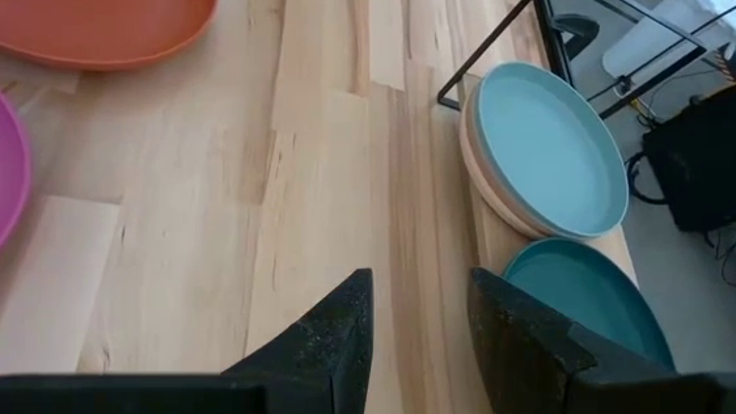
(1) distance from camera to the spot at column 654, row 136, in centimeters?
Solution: 234.4 cm
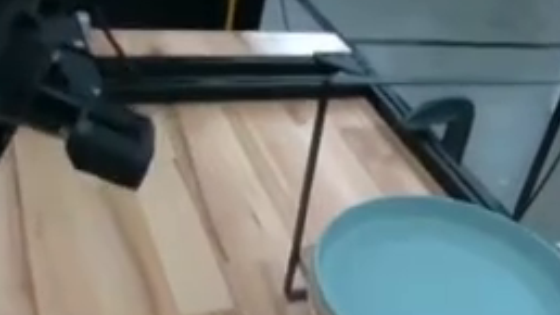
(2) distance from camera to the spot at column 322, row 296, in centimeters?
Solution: 42.0 cm
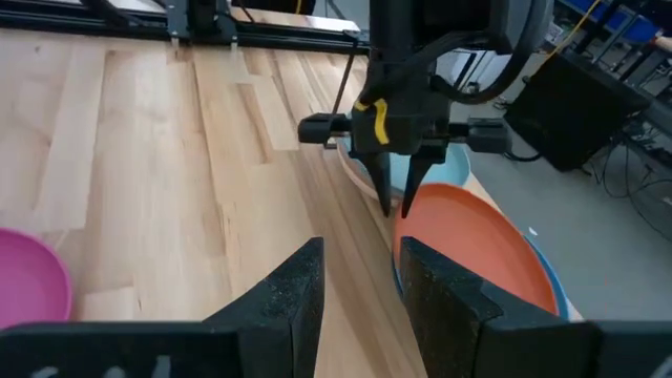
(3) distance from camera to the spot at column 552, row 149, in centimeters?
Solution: 234.9 cm
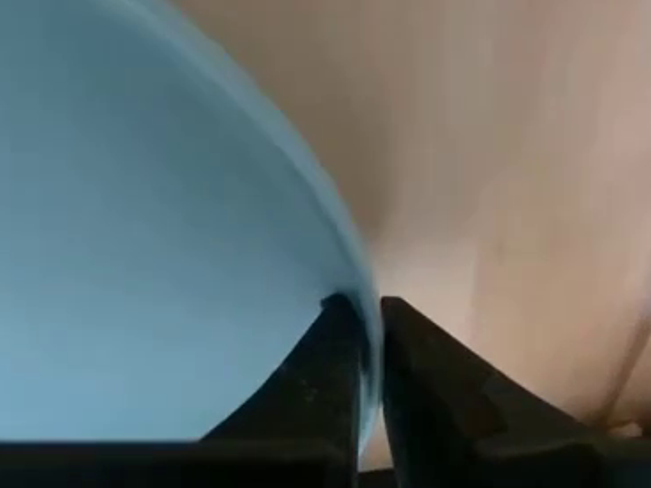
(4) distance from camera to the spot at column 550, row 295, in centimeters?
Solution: 15.1 cm
